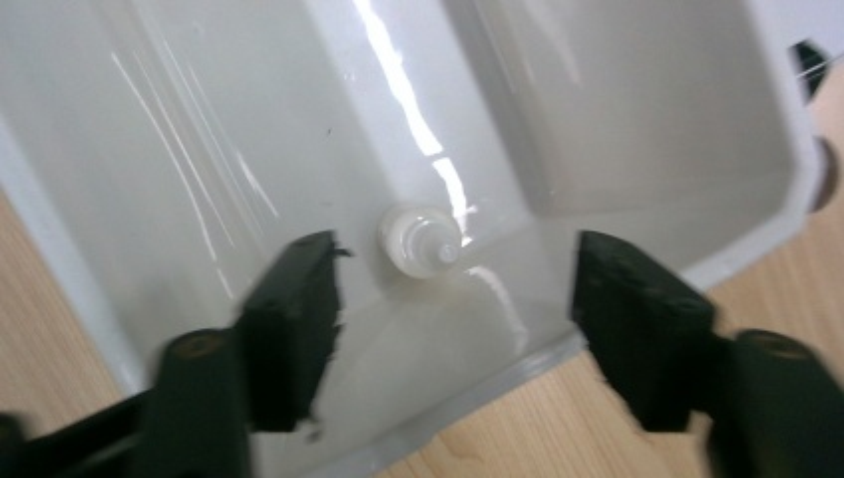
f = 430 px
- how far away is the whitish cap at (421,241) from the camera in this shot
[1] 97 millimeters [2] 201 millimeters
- [2]
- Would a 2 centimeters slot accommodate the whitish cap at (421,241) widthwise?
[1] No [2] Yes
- [1]
